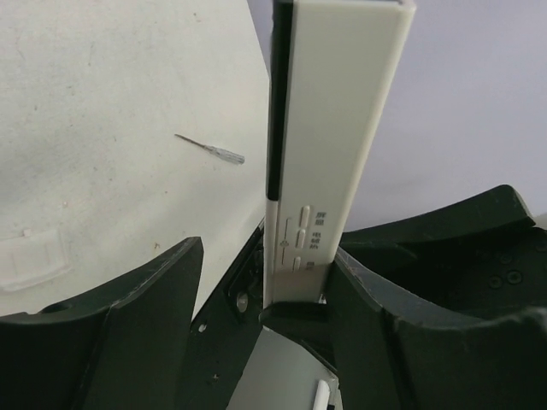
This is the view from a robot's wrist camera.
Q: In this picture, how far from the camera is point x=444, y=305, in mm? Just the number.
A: 164
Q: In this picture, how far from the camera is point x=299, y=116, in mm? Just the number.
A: 72
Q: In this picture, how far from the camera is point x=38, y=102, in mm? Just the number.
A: 258
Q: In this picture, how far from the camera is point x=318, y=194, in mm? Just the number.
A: 90
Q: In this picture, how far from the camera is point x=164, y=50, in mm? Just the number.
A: 391
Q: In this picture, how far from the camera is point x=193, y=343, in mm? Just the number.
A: 397
